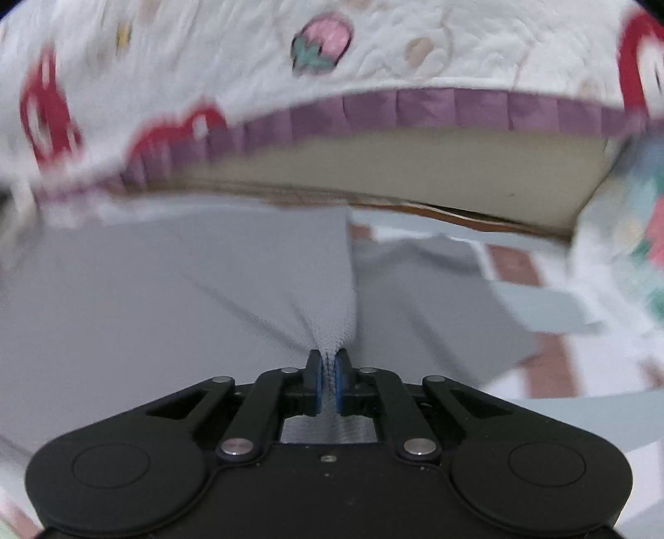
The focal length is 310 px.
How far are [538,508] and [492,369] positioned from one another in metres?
0.218

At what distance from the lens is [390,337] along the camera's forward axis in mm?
248

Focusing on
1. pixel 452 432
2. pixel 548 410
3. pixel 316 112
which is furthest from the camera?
pixel 316 112

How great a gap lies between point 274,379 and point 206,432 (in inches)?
1.13

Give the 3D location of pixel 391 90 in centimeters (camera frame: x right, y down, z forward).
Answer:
(6.6, -20.2, 26.5)

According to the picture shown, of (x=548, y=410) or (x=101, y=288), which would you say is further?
(x=101, y=288)

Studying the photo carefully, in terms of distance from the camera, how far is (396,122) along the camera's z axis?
0.287 metres

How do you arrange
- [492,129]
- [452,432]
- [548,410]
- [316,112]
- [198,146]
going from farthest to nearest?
[198,146] > [316,112] > [492,129] > [548,410] > [452,432]

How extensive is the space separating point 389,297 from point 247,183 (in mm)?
261

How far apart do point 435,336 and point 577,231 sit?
32.0 cm

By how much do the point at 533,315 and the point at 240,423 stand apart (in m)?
0.301

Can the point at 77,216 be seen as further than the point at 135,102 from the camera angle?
Yes

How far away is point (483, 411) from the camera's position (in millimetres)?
73

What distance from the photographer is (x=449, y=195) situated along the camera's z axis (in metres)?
0.366

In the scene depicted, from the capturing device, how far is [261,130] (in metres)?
0.326

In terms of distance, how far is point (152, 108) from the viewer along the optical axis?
0.320 m

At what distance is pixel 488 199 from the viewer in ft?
1.169

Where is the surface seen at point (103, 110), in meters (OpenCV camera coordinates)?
(-0.346, -0.275, 0.324)

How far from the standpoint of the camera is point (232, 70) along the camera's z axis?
11.03 inches

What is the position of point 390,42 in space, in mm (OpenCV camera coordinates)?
(63, -246, 233)

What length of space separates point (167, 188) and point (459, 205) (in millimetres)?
428

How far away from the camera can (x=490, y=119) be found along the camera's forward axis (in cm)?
25.1

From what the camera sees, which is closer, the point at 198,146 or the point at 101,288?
the point at 101,288
